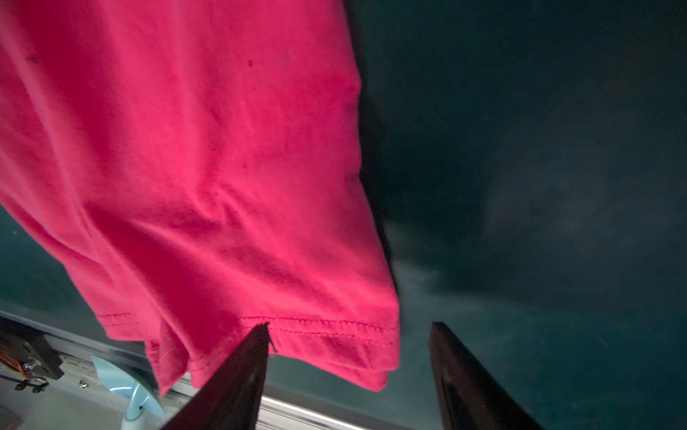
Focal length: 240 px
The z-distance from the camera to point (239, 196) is 96mm.
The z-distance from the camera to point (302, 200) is 91mm.
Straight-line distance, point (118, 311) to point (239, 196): 125mm.
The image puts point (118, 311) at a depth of 149mm.
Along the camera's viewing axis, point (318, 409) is 182mm out.
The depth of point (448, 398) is 83mm.
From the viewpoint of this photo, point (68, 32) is 76mm away.
